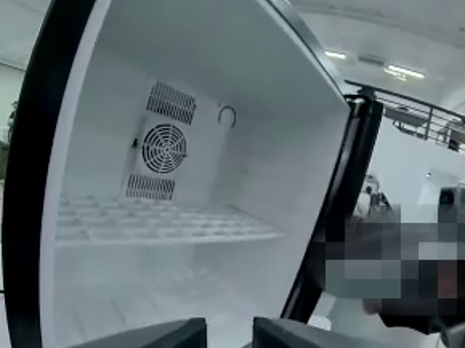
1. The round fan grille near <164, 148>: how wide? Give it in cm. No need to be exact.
Around 7 cm.
